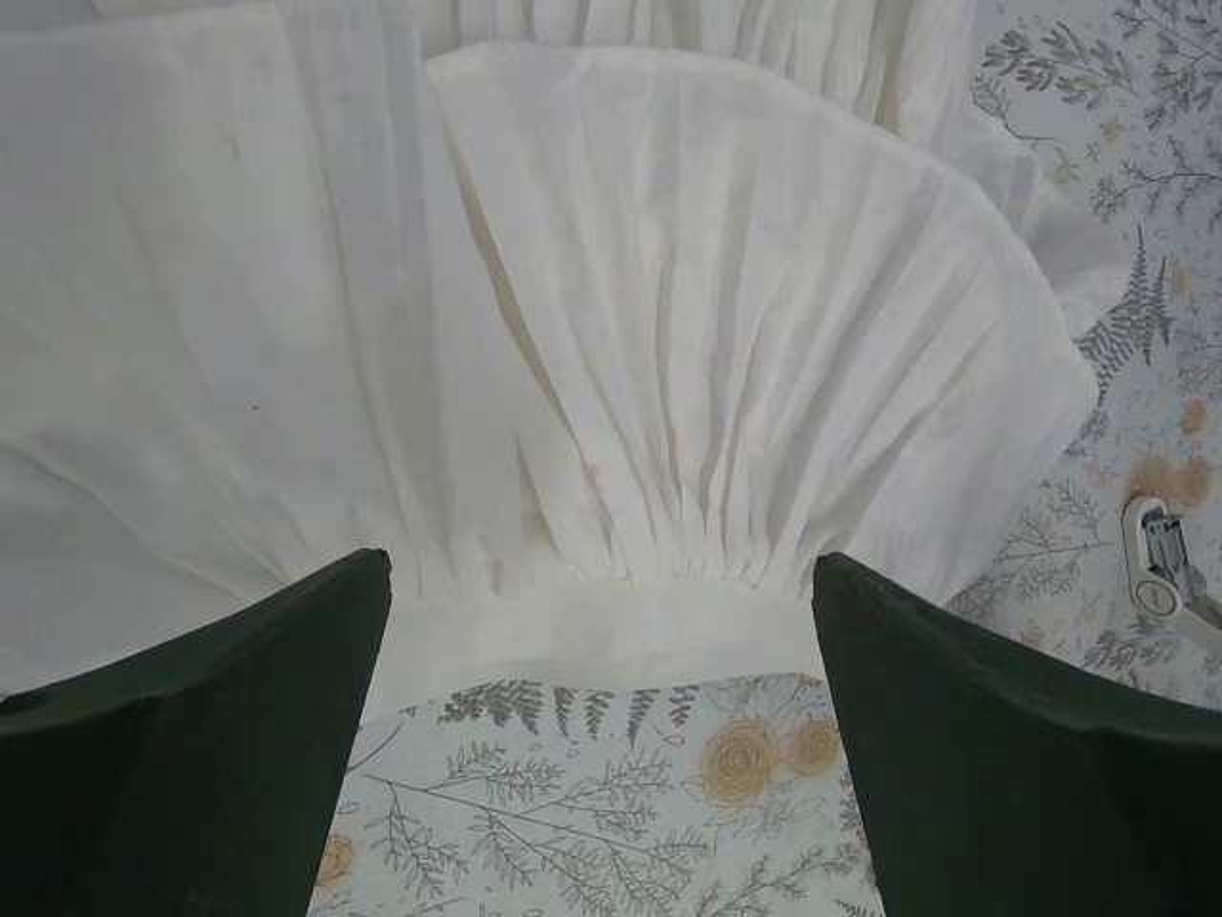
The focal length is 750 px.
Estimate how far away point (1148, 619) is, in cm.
43.1
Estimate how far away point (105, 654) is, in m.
0.20
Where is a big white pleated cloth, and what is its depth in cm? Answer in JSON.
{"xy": [613, 335], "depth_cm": 24.8}
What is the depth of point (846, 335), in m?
0.29
